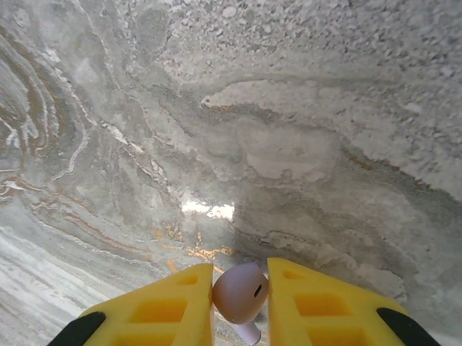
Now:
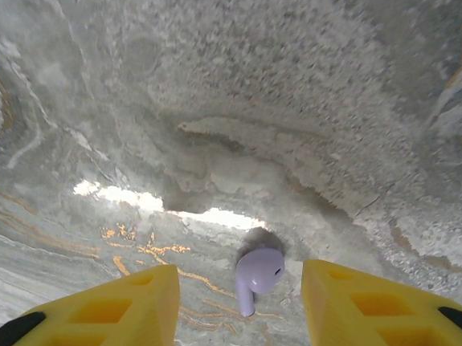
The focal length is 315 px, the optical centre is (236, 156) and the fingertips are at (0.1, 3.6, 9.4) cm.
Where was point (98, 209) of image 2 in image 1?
[144, 207]
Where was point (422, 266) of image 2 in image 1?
out of view
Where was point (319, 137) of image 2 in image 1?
[381, 84]
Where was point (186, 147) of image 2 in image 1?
[214, 126]
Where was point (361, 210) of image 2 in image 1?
out of view
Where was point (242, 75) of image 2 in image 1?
[259, 22]
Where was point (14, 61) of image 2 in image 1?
[56, 67]
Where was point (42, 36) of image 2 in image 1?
[71, 36]
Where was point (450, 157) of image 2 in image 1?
out of view
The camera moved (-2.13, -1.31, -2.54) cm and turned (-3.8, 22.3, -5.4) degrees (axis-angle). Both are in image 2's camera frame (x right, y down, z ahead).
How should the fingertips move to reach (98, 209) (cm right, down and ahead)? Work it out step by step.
Match in image 1: (144, 207)
Lens distortion: small
With the camera's turn undone = (144, 207) rotated by (3.8, -22.3, 5.4) degrees = (-18, 177)
Parallax in x = -18 − 98 = -116 px
Pixels from centre = -18 − 236 = -254 px
Depth = (focal length × move right − pixels from centre × move ahead) ÷ parallax = (315 × (-2.13) − (-254) × (-2.54)) ÷ (-116) = (-670.95 − 645.16) ÷ (-116) = -1316.11 ÷ (-116) = 11.3 cm
Right of the camera = (x − centre x) × depth ÷ focal length = (98 − 236) × 11.3 ÷ 315 = -5.0 cm
Down from the camera = (y − centre y) × depth ÷ focal length = (209 − 156) × 11.3 ÷ 315 = 1.9 cm
From the fingertips = (right, down, depth) − fingertips = (-5.0, 1.9, 11.3) − (0.1, 3.6, 9.4) = (-5.1, -1.7, 1.9) cm
Is that point where the fingertips would close? no
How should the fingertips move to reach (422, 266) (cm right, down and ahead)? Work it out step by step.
Match in image 1: out of view, so can't triangulate
Depth by eye ≈ 11.7 cm
Right of the camera = (x − centre x) × depth ÷ focal length = (422 − 236) × 11.7 ÷ 315 = 6.9 cm
Down from the camera = (y − centre y) × depth ÷ focal length = (266 − 156) × 11.7 ÷ 315 = 4.1 cm
From the fingertips = (right, down, depth) − fingertips = (6.9, 4.1, 11.7) − (0.1, 3.6, 9.4) = (6.8, 0.5, 2.3) cm
Is that point where the fingertips would close? no
